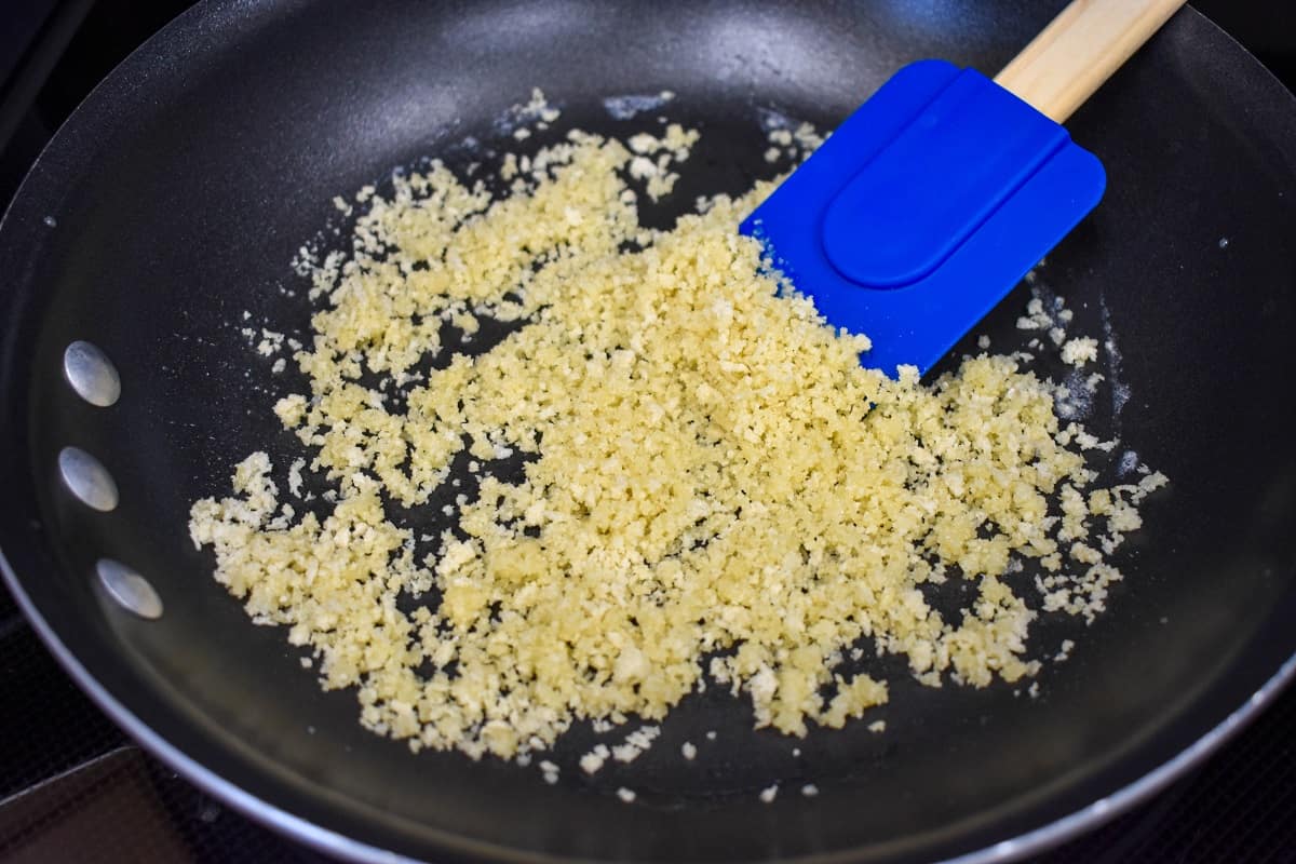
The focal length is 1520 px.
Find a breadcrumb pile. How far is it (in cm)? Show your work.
Pixel: (642, 476)
Opposite edges: (253, 454), (1123, 531)
Span in the image = √((1123 − 253)² + (531 − 454)²) = 873 px
Real span ≈ 19.7 cm
Depth = focal length × real span / span in the image = 1520 × 19.7 / 873 = 34.3 cm
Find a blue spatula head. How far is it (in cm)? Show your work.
Pixel: (926, 210)
Opposite edges: (798, 287), (1065, 130)
Span in the image = √((1065 − 798)² + (287 − 130)²) = 310 px
Real span ≈ 7.3 cm
Depth = focal length × real span / span in the image = 1520 × 7.3 / 310 = 35.8 cm
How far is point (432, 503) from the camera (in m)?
0.347
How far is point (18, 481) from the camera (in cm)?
30.6
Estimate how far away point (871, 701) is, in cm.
31.9
